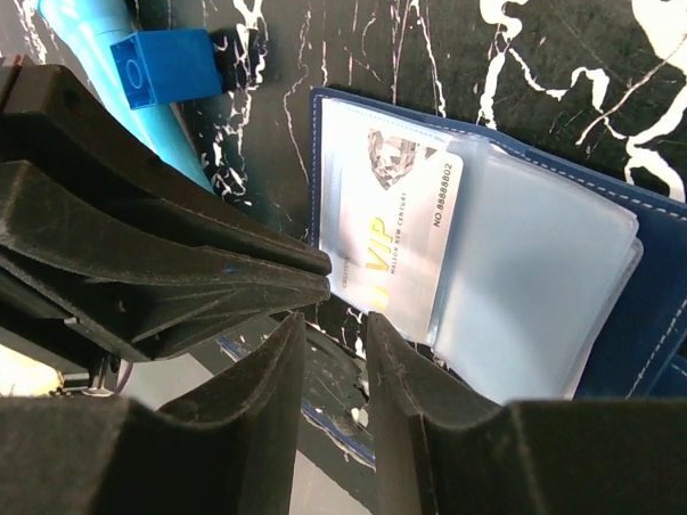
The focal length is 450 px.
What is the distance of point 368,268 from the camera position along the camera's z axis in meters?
0.20

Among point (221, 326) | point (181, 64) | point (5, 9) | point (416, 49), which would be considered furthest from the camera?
point (5, 9)

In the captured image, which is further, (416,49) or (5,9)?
(5,9)

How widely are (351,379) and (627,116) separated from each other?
0.20 m

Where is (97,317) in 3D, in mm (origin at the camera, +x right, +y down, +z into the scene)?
(-80, 19, 143)

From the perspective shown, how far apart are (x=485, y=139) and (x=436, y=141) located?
16 mm

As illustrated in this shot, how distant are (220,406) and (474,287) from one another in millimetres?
119

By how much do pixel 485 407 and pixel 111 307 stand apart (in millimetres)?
129

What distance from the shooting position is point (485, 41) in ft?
0.47

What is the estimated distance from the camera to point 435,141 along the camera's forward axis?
0.512 ft

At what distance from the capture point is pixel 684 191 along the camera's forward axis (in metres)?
0.12

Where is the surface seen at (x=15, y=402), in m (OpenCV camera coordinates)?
(-0.025, 0.011, 0.033)

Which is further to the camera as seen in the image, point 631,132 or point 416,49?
point 416,49

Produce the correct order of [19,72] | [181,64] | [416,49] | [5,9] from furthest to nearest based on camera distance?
[5,9], [181,64], [416,49], [19,72]

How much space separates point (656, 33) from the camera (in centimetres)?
11.5

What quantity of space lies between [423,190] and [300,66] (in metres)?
0.09

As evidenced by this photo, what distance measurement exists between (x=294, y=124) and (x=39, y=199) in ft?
0.42

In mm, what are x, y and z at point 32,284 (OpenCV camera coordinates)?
(-85, 7, 120)

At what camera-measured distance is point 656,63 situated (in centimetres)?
11.7

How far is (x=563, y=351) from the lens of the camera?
141mm

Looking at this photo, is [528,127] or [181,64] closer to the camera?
[528,127]

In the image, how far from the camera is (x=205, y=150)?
0.28m

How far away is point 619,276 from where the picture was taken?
119 millimetres
